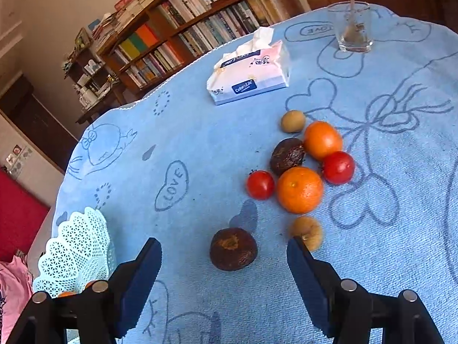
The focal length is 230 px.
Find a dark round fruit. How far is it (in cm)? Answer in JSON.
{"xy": [233, 249], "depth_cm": 18.0}
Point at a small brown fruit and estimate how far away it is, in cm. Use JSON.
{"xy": [307, 231], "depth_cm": 15.5}
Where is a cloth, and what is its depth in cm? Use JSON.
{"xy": [411, 233], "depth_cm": 12.3}
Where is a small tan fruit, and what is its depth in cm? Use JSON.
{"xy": [293, 121], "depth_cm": 23.3}
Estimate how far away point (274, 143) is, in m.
0.252
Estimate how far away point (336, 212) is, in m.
0.169
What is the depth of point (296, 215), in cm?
18.9
